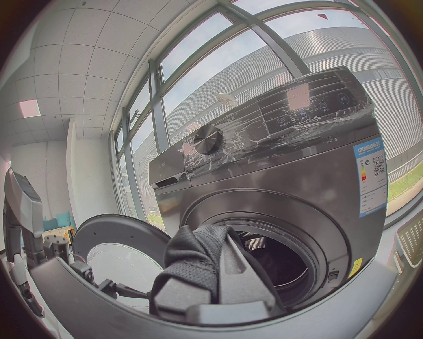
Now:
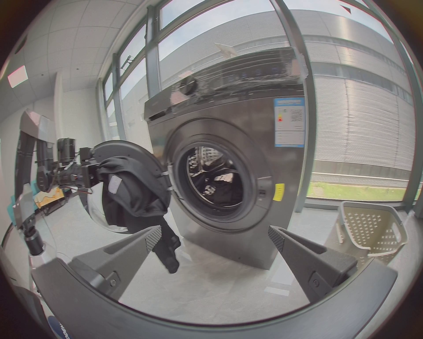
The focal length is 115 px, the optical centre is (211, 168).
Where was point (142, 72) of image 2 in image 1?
[151, 126]
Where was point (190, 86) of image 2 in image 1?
[212, 140]
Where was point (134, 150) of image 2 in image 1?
[138, 230]
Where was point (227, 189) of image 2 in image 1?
[270, 264]
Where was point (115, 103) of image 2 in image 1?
[126, 156]
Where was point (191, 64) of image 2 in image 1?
[198, 115]
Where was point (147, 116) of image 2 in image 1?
[153, 182]
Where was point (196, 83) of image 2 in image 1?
[220, 135]
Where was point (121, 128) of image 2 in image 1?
[133, 180]
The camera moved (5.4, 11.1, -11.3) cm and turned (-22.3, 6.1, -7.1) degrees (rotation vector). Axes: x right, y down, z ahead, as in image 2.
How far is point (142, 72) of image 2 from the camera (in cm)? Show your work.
Match in image 1: (151, 126)
Lens distortion: too large to triangulate
Depth by eye ~ 130.0 cm
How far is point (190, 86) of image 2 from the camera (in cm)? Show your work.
Match in image 1: (212, 140)
Lens distortion: too large to triangulate
Depth by eye ~ 28.5 cm
